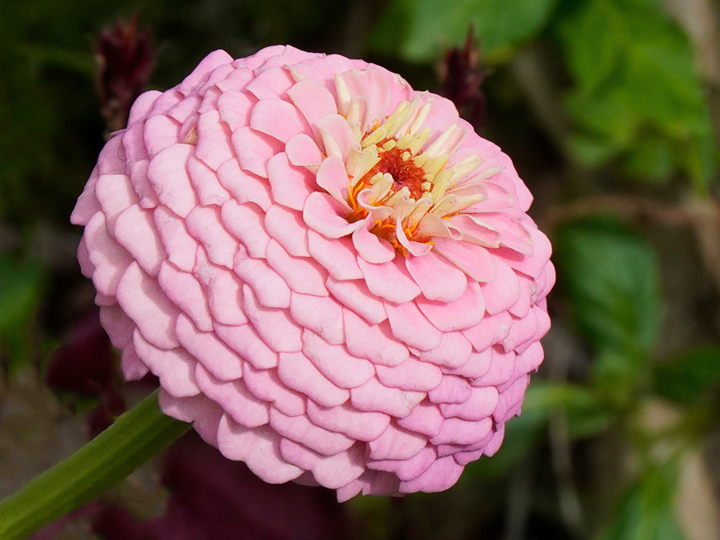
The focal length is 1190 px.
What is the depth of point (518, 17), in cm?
33.0
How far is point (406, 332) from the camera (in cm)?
17.0
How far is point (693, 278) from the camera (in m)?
0.430
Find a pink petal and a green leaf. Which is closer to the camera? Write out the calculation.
Pink petal: pixel (148, 307), depth ≈ 16.9 cm
Green leaf: pixel (635, 89), depth ≈ 33.4 cm
Compare the depths: 16.9 < 33.4
Closer to the camera: pink petal
